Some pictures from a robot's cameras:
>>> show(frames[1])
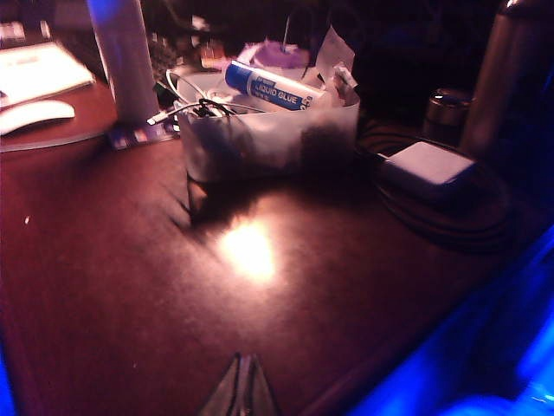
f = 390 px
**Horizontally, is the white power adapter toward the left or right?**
Right.

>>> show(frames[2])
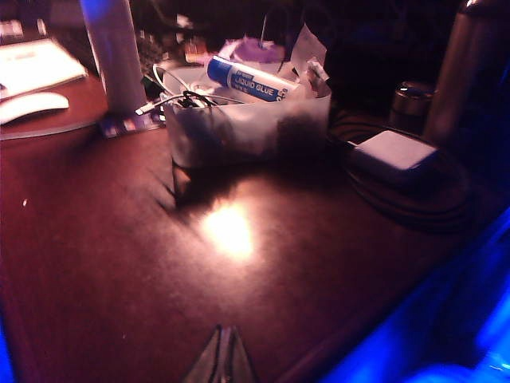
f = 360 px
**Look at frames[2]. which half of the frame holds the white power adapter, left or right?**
Right.

